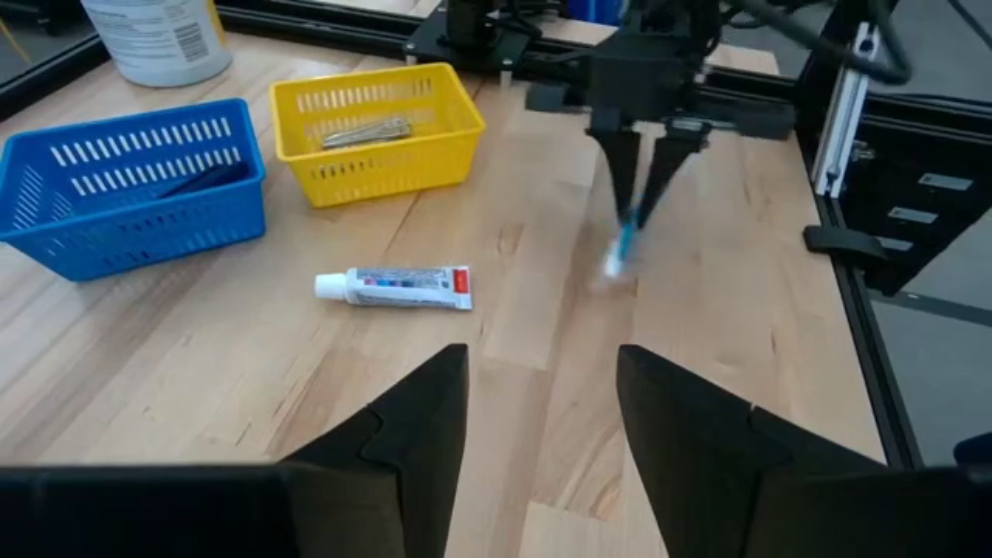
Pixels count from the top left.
[request] Does reaching the yellow bin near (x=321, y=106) mean moving the hand left or right?
[reply] left
[request] does the white toothpaste tube fall within 0.41 metres of gripper tips
True or false?
[reply] true
[request] In image space from the wrist cam, does the gripper go up or down toward the yellow bin?
[reply] up
[request] If the hand keeps moving straight where it points, how far until the fingertips are level with the yellow bin?
[reply] approximately 0.357 metres
